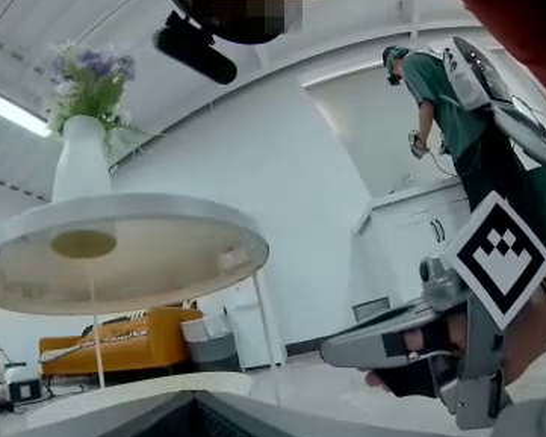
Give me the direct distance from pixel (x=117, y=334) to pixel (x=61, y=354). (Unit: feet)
2.0 feet
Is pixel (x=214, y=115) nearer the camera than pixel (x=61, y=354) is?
no
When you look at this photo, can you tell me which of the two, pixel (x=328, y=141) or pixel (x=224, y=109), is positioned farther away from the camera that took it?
pixel (x=224, y=109)
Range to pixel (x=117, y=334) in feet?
4.8 feet
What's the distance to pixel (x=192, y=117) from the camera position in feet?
8.9 feet
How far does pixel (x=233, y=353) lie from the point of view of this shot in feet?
4.4 feet
